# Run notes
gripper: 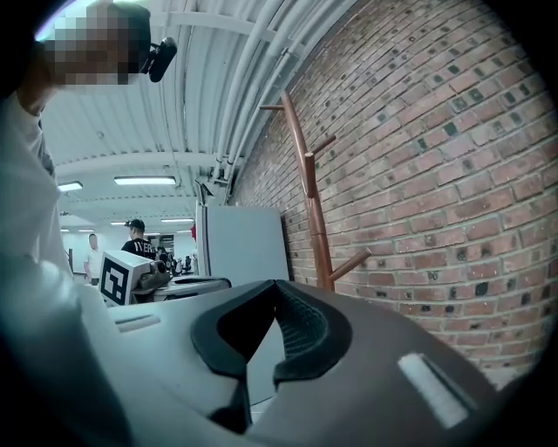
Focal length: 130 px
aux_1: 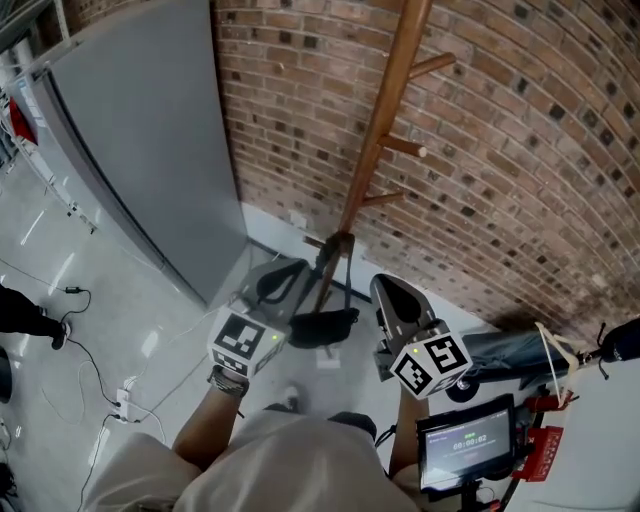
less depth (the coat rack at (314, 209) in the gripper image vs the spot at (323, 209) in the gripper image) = the coat rack at (314, 209) in the gripper image
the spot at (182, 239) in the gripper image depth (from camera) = 127.8 inches
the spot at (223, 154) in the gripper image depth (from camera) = 63.5 inches
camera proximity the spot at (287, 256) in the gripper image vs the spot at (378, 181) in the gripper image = the spot at (378, 181) in the gripper image
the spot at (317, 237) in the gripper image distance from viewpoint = 9.8 inches
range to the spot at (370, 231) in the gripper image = 17.5 inches
